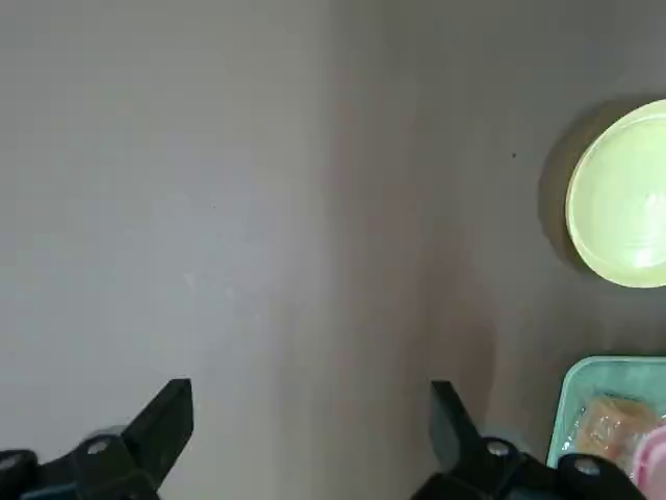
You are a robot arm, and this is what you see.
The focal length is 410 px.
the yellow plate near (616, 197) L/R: Right
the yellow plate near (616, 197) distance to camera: 16 inches
